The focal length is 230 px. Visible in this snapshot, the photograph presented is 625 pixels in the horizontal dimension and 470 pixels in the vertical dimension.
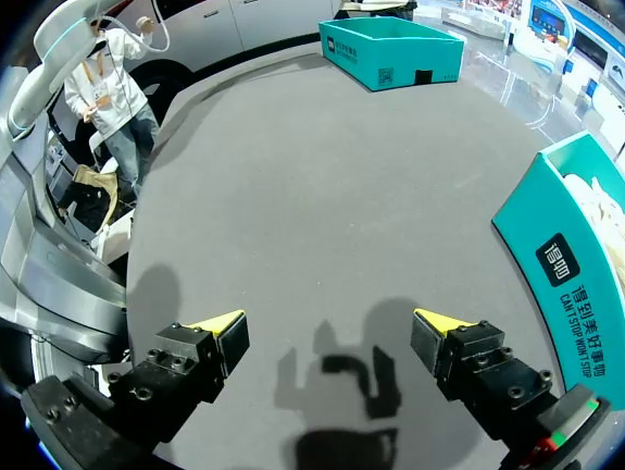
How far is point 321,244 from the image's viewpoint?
0.298 m

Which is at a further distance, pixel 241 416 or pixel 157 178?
pixel 157 178

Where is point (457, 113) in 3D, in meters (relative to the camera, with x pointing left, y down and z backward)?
(-0.316, -0.271, -0.387)

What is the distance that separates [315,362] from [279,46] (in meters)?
2.714

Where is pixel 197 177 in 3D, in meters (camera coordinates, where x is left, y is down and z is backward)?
(0.234, -0.113, -0.416)

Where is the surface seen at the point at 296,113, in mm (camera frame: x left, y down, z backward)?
(40, -267, -460)

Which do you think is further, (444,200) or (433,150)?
(433,150)

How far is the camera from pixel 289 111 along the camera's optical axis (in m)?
0.468

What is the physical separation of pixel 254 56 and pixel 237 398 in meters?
2.730

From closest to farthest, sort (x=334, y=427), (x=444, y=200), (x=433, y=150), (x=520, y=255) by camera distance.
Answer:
1. (x=334, y=427)
2. (x=520, y=255)
3. (x=444, y=200)
4. (x=433, y=150)

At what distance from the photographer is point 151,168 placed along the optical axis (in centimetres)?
48.7

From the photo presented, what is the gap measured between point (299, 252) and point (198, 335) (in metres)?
0.227

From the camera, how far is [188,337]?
0.228 ft

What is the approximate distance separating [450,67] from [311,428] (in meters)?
0.796

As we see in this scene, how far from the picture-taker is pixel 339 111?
0.438 m

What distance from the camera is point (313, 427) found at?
0.190m

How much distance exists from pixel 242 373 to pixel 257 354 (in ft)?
0.108

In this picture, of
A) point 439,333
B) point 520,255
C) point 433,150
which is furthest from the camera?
point 433,150

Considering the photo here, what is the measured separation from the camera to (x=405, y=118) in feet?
1.302

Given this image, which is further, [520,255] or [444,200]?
[444,200]

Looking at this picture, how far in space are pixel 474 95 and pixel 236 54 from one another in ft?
7.893

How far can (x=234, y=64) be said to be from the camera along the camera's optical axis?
1890 mm

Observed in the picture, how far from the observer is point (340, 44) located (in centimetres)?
47.4
